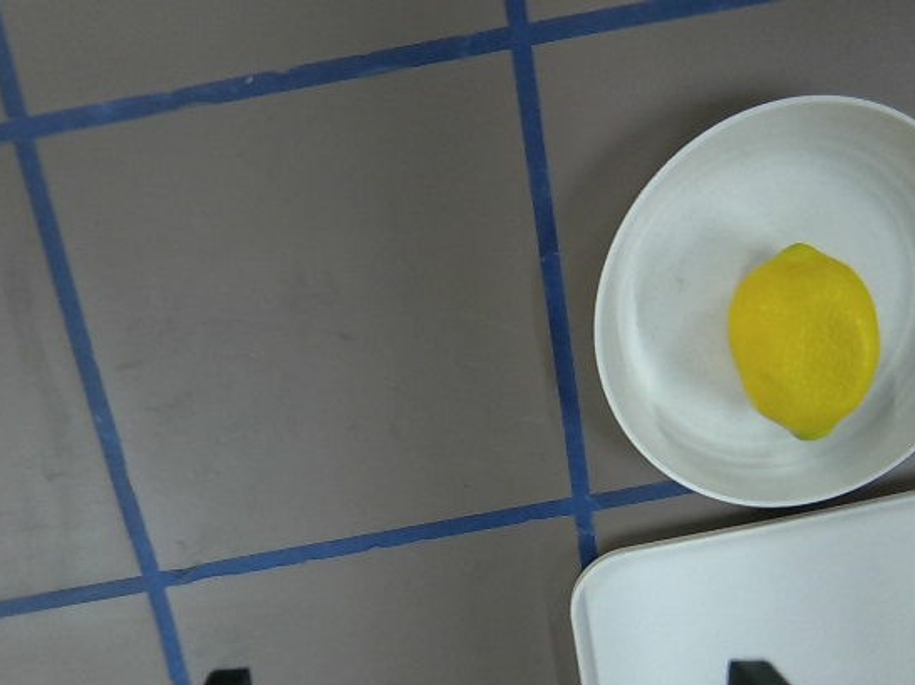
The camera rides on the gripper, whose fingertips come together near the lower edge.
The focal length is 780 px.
> from the fingertips, is the bowl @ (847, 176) under 800 mm away
Yes.
> In your own frame, how far and which ways do you need to move to touch the lemon? Roughly is fine.
Looks like 153 mm right, 77 mm up and 195 mm forward.
